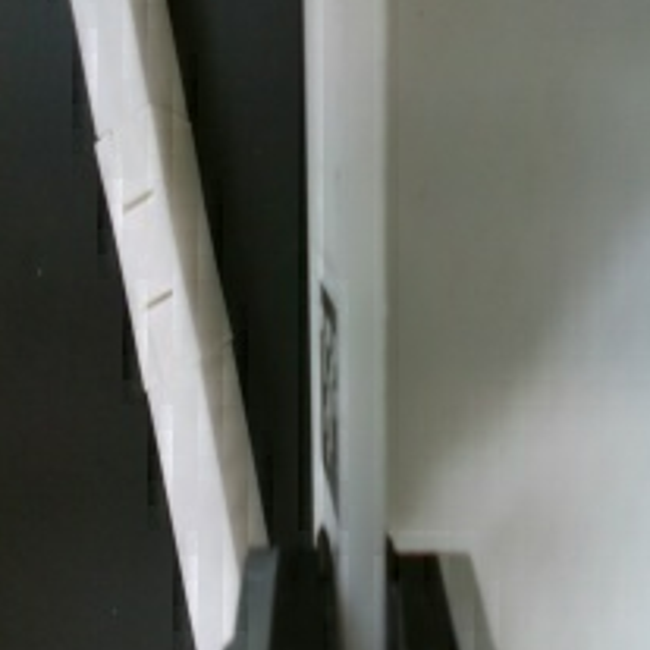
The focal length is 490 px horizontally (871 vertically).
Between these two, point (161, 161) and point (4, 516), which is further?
point (4, 516)

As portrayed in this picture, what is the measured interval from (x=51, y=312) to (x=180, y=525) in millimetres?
86

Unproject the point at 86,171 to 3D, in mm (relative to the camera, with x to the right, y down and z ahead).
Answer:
(-97, -35, 204)

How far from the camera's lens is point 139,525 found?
0.211 m

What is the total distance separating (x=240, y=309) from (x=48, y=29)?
0.331ft

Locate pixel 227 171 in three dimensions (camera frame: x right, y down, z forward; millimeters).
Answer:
(-38, -34, 193)

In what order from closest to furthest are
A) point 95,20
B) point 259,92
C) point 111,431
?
point 95,20
point 259,92
point 111,431

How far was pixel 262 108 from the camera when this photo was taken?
18.9 cm

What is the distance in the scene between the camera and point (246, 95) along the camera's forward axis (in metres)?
0.189

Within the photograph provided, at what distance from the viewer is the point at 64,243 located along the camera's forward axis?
0.682ft

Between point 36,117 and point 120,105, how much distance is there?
64 mm

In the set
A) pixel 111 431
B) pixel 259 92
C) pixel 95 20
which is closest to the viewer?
pixel 95 20

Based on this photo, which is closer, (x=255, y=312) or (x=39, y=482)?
(x=255, y=312)

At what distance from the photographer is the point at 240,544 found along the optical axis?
0.174m

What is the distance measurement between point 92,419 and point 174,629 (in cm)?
6.1

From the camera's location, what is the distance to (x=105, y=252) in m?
0.205

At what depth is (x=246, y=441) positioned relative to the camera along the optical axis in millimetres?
194

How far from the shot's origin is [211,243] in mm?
196

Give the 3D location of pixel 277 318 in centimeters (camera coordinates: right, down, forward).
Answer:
(-1.8, -0.1, 19.4)

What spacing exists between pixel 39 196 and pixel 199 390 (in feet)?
0.312

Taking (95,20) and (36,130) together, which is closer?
(95,20)

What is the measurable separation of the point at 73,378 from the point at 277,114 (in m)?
0.108

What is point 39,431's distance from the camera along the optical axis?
0.217 m
